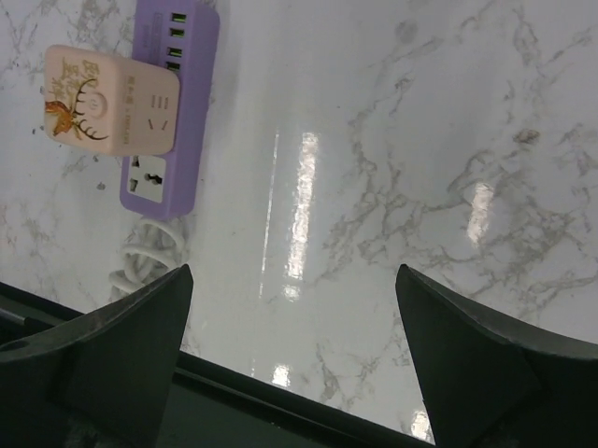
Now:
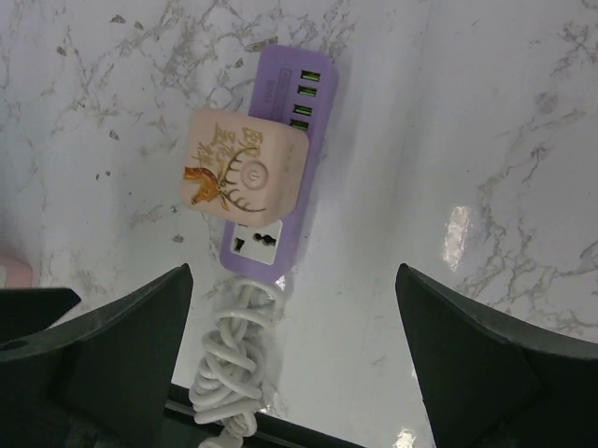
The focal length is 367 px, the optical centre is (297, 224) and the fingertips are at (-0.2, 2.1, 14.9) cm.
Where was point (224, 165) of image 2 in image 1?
[73, 98]
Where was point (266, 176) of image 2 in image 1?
[105, 104]
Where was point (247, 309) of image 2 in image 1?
[153, 248]
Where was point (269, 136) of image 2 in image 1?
[104, 67]
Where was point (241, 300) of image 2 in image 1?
[146, 239]
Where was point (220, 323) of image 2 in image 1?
[126, 259]
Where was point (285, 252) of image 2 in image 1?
[171, 190]
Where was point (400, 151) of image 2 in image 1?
[278, 91]
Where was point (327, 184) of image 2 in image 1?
[217, 127]
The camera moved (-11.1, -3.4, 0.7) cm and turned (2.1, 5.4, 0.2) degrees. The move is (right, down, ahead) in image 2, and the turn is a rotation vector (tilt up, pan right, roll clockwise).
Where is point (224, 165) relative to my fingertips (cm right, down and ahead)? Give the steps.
Same point in image 1: (73, 98)
Lens distortion: small
Corrected for the turn = (73, 98) rotated by (-2.1, -5.4, -0.2) degrees = (25, 106)
Shift in x = 25 − 224 = -199 px
Pixels from centre = 25 − 297 = -272 px
Depth = (focal length × move right − pixels from centre × move ahead) / shift = (367 × (-11.1) − (-272) × 0.7) / (-199) = (-4073.7 − (-190.4)) / (-199) = -3883.3 / (-199) = 19.5 cm
Right of the camera = (x − centre x) × depth / focal length = (224 − 297) × 19.5 / 367 = -3.9 cm
Down from the camera = (y − centre y) × depth / focal length = (165 − 224) × 19.5 / 367 = -3.1 cm
From the fingertips = (right, down, depth) − fingertips = (-3.9, -3.1, 19.5) − (-0.2, 2.1, 14.9) = (-3.7, -5.2, 4.6) cm
Between the fingers? no
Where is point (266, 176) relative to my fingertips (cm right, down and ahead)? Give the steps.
Same point in image 1: (105, 104)
Lens distortion: small
Corrected for the turn = (105, 104) rotated by (-2.1, -5.4, -0.2) degrees = (61, 113)
Shift in x = 61 − 266 = -205 px
Pixels from centre = 61 − 297 = -236 px
Depth = (focal length × move right − pixels from centre × move ahead) / shift = (367 × (-11.1) − (-236) × 0.7) / (-205) = (-4073.7 − (-165.2)) / (-205) = -3908.5 / (-205) = 19.1 cm
Right of the camera = (x − centre x) × depth / focal length = (266 − 297) × 19.1 / 367 = -1.6 cm
Down from the camera = (y − centre y) × depth / focal length = (176 − 224) × 19.1 / 367 = -2.5 cm
From the fingertips = (right, down, depth) − fingertips = (-1.6, -2.5, 19.1) − (-0.2, 2.1, 14.9) = (-1.4, -4.6, 4.2) cm
Between the fingers? no
